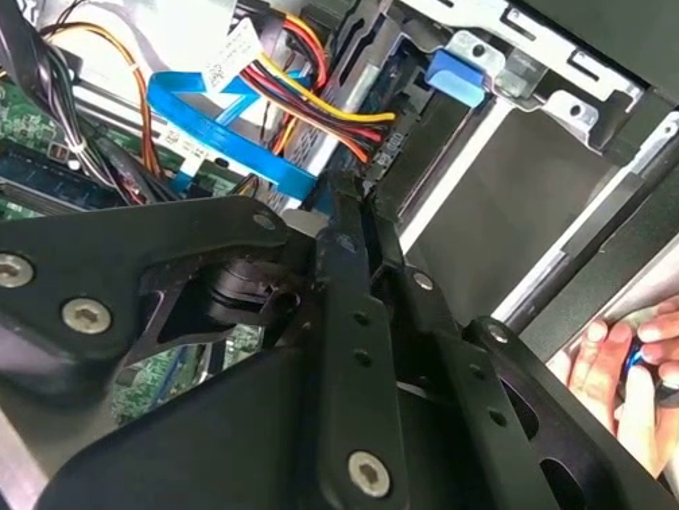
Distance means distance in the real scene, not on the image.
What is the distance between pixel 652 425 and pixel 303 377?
16.50 inches

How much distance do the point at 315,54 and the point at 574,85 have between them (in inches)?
3.77

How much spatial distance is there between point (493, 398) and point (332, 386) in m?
0.031

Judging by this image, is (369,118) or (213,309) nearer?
(213,309)

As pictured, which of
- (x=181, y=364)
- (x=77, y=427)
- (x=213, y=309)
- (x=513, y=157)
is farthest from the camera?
(x=181, y=364)

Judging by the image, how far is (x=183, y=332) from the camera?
10.3 centimetres

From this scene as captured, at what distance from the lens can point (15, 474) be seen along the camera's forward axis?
0.062 m

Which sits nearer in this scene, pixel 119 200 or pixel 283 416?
pixel 283 416

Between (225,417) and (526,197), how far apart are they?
0.593 feet

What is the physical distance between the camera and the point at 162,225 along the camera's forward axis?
9.1 centimetres

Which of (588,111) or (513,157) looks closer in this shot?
(588,111)

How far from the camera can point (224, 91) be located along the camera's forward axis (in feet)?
0.548

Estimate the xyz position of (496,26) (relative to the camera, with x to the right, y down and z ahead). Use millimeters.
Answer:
(39, -57, 133)

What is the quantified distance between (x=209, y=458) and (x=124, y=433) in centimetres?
1.0

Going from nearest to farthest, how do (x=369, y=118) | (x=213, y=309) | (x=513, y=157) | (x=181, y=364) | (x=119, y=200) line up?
1. (x=213, y=309)
2. (x=369, y=118)
3. (x=513, y=157)
4. (x=119, y=200)
5. (x=181, y=364)

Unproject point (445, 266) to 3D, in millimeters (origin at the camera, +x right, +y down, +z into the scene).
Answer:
(53, 6, 272)

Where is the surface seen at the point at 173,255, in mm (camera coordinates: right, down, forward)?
(-27, 0, 87)

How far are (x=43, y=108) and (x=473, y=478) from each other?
22.2 cm

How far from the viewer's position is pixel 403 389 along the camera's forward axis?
0.092m

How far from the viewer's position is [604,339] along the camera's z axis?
425mm

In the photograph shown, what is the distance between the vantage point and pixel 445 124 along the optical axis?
16.4 centimetres

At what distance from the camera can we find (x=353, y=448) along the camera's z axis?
6.6cm

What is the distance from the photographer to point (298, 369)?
0.083m
